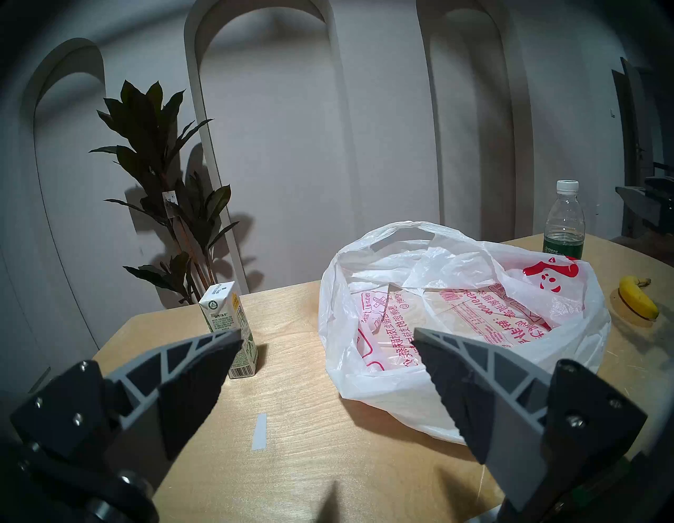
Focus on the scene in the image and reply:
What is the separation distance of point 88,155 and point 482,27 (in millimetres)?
2759

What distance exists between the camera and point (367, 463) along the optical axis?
20.5 cm

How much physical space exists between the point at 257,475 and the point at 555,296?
415 millimetres

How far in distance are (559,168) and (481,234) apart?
2.573 ft

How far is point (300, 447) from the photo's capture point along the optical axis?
229 millimetres

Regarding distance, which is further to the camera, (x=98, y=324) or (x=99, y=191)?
(x=98, y=324)

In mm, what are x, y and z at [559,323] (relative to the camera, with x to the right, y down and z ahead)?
(291, 81, 284)

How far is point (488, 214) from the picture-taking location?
186.2 centimetres

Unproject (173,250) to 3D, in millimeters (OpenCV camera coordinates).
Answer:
(-897, -56, 1382)

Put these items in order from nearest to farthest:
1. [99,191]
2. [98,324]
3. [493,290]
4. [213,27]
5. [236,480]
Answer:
[236,480]
[493,290]
[213,27]
[99,191]
[98,324]

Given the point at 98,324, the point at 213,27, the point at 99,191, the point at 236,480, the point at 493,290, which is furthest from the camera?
the point at 98,324

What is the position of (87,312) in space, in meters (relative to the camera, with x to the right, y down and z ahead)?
(-1.757, 0.373, 1.542)

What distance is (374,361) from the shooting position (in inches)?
11.82

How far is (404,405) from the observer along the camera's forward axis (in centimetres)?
20.4

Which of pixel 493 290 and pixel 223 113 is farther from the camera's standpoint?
pixel 223 113

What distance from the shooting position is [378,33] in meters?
1.223

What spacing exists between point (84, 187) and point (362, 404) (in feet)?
6.496

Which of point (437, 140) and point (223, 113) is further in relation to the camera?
point (437, 140)

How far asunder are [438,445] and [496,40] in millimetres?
2443

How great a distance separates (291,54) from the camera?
1.348m

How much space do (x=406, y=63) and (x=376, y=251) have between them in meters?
1.391

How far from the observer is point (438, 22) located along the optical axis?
140.1 cm

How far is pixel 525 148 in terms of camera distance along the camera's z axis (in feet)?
5.356
